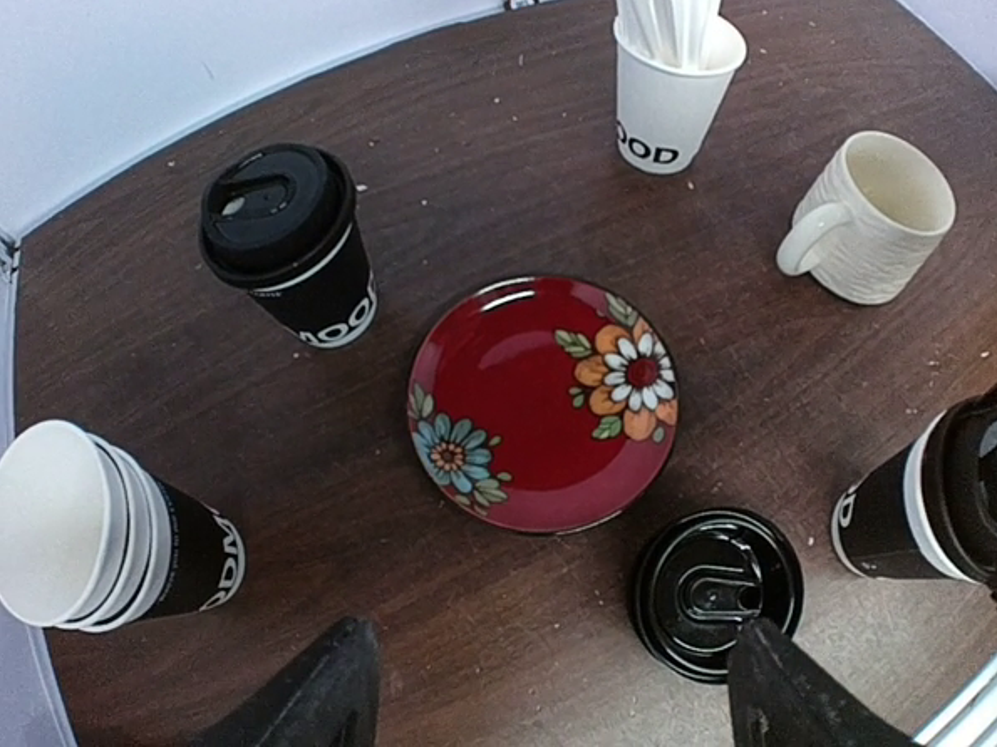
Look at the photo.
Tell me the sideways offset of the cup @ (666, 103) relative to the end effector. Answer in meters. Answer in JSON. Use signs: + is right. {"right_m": 0.071}
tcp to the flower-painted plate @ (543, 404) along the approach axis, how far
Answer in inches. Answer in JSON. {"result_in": 8.9}
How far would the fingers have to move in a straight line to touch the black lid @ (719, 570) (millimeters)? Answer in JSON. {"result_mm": 204}
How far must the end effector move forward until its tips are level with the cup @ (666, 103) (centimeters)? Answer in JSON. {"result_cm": 31.3}
